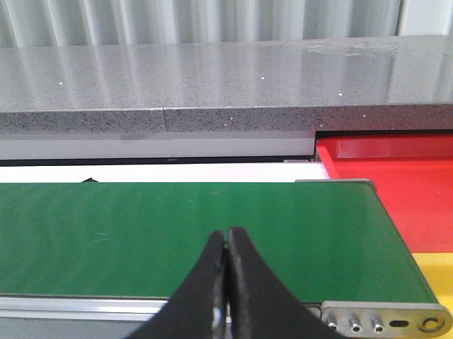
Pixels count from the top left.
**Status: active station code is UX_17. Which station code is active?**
The active station code is UX_17.

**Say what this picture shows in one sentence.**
It shows a green belt-like surface beside red and yellow areas, with a dark gripper part in front and a grey stone-like slab behind.

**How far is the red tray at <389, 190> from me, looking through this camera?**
About 46.4 cm.

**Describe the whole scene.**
A flat green surface with a metal edge, which looks like a conveyor belt, fills the middle of the view. Red and yellow areas are on the right, and a speckled grey slab runs across the back. A dark, blurry gripper part pokes up from the bottom edge.

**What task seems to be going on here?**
Possibly sorting items from a conveyor

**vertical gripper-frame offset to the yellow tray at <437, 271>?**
Down by 12.5 cm.

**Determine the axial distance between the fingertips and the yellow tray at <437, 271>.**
About 15.4 cm.

